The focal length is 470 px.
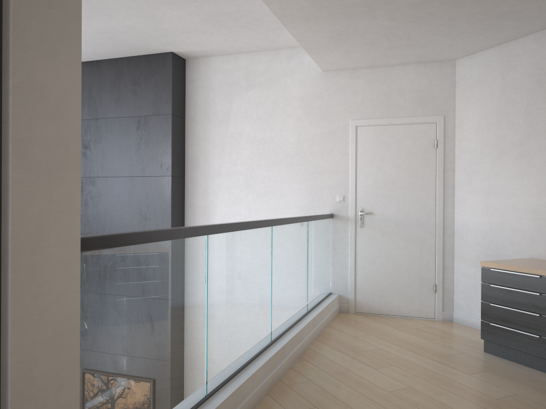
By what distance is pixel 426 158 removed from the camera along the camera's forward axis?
4961 millimetres

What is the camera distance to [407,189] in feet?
16.5

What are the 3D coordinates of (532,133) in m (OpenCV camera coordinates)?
(2.25, -0.61, 4.10)

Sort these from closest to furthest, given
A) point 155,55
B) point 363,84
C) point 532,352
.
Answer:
point 532,352 < point 363,84 < point 155,55

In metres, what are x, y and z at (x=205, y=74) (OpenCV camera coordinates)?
(-0.83, -1.60, 5.81)

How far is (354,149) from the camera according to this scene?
5.20 metres

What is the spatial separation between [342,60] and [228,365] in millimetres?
3427

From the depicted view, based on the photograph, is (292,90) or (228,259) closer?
(228,259)

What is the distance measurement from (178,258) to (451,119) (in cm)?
372

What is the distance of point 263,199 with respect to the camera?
556 cm

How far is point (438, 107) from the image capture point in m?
4.92

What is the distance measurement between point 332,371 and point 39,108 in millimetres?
2787

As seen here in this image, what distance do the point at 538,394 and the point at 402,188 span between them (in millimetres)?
2472

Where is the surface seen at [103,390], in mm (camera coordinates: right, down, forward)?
(-603, 663, 1683)

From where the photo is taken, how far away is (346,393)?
3.02 meters

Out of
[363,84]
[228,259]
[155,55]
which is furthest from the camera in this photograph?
[155,55]

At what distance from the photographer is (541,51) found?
4032mm

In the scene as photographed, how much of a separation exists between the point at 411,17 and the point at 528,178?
174 centimetres

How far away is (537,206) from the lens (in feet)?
13.3

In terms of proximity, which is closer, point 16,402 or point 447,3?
point 16,402

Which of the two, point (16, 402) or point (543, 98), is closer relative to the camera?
point (16, 402)

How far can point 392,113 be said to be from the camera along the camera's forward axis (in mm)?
5077

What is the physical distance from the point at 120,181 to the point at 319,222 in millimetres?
2624
